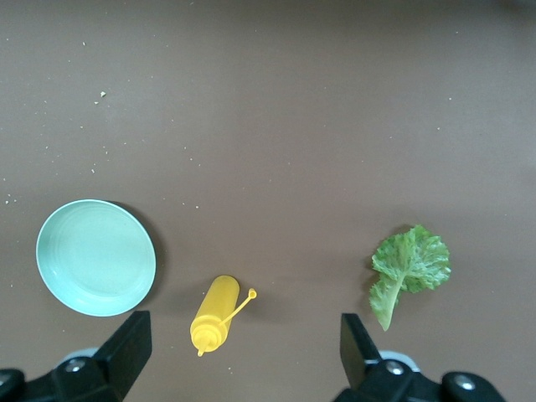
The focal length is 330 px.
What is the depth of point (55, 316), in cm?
57.2
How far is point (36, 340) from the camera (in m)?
0.581
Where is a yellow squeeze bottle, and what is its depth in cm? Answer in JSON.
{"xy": [209, 328], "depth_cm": 39.9}
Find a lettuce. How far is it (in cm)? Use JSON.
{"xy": [410, 260], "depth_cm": 50.8}
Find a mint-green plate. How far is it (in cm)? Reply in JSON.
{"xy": [94, 250], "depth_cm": 54.3}
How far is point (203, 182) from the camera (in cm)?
51.9
